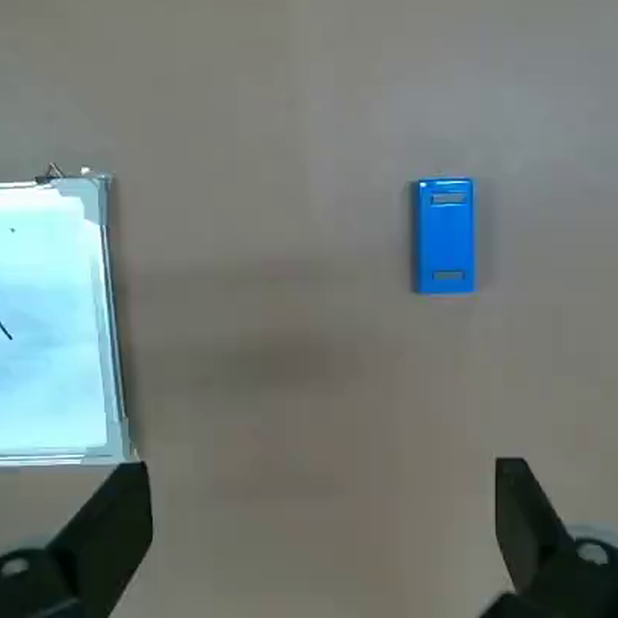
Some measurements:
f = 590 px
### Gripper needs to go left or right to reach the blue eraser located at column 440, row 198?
Right.

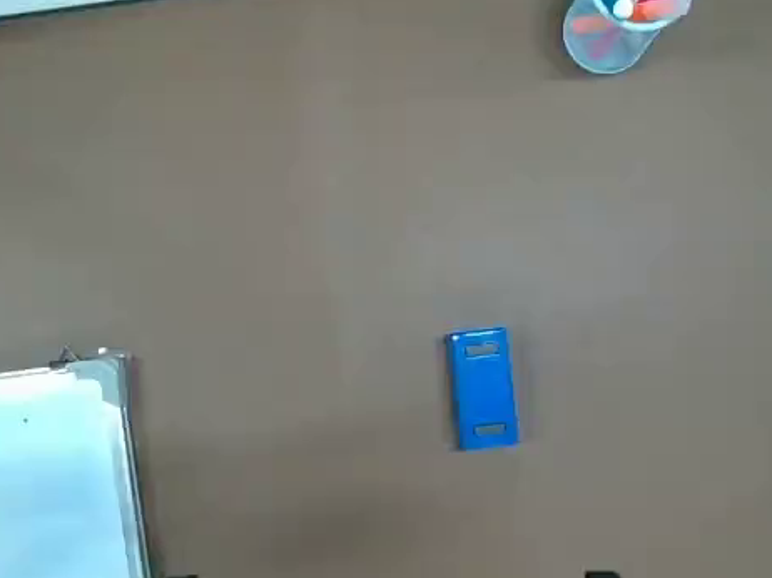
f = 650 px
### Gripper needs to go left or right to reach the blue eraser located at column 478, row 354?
Right.

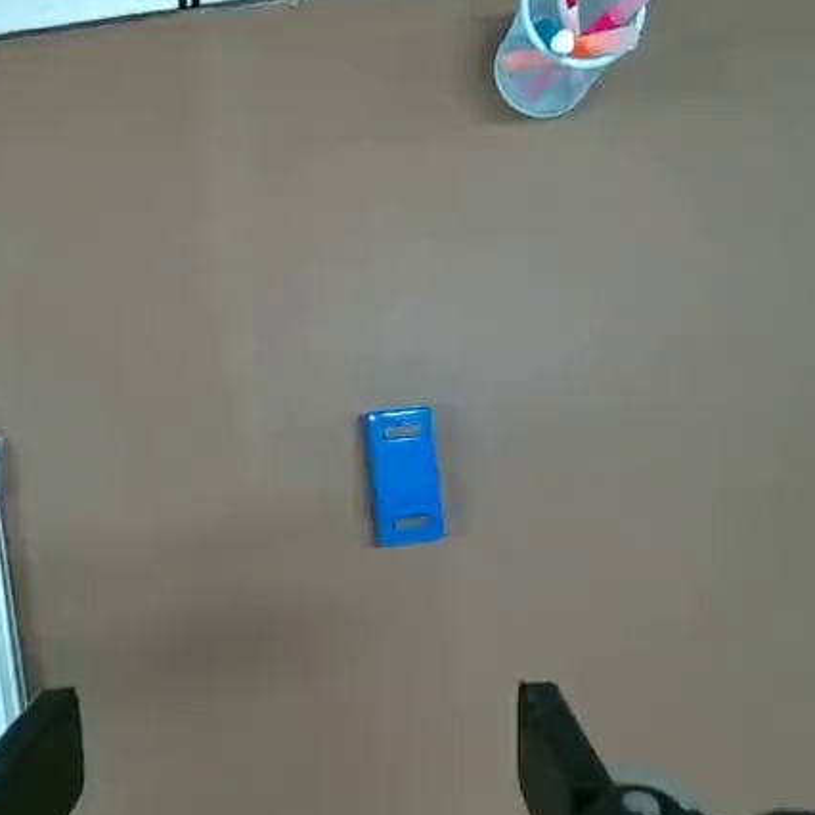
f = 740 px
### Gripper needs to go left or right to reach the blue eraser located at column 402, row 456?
Right.

